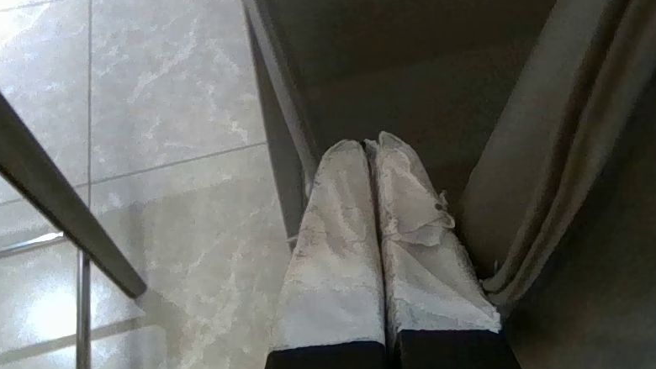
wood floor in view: False
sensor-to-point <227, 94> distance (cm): 111.2
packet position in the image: Packet not visible
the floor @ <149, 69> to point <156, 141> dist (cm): 21.5
